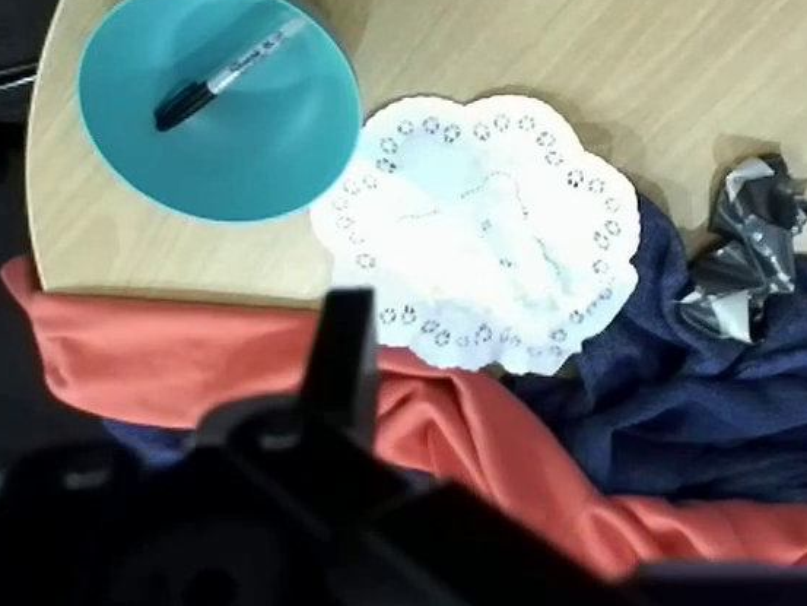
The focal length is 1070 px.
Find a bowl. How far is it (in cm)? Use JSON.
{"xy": [250, 173], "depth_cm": 71.0}
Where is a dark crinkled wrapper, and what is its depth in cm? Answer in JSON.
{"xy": [756, 241], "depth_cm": 76.0}
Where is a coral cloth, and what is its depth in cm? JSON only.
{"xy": [175, 358], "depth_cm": 81.7}
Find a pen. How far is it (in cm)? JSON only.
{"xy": [231, 75], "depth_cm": 65.3}
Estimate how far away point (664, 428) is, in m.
0.86
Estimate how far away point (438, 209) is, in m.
0.77
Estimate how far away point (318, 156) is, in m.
0.69
